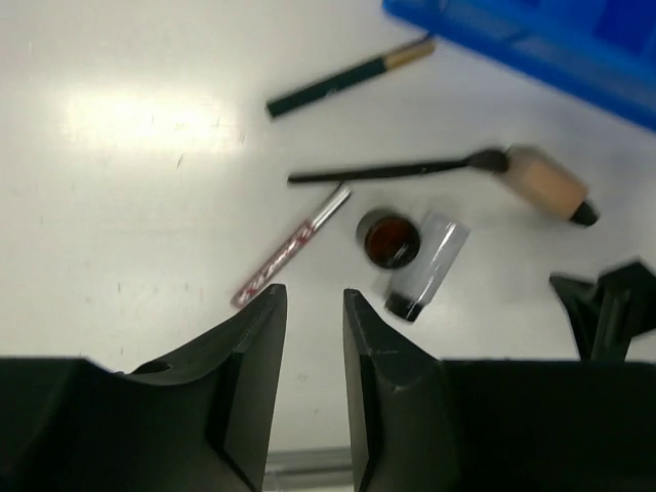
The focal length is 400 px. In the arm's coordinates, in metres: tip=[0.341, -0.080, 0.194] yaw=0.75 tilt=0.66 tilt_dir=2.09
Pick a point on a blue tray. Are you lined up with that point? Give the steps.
Blue tray: pixel (590, 48)
Going straight down, the gripper lands at: (282, 217)
Offset right in the picture ≈ 0.179 m
Offset up in the picture ≈ 0.112 m
Picture right, in the arm's axes = (cos(yaw), sin(yaw)) = (cos(0.75), sin(0.75)) = (0.732, 0.682)
Picture up, in the arm's axes = (-sin(yaw), cos(yaw)) = (-0.682, 0.732)
Move = offset right × picture right + offset up × picture up = 0.179 × (0.732, 0.682) + 0.112 × (-0.682, 0.732) = (0.055, 0.204) m
Target = tip + move = (0.341, -0.080) + (0.055, 0.204) = (0.396, 0.124) m
Length of the move = √(0.055² + 0.204²) = 0.211 m
Lined up (within 0.02 m)? 0.211 ≥ 0.02, so no
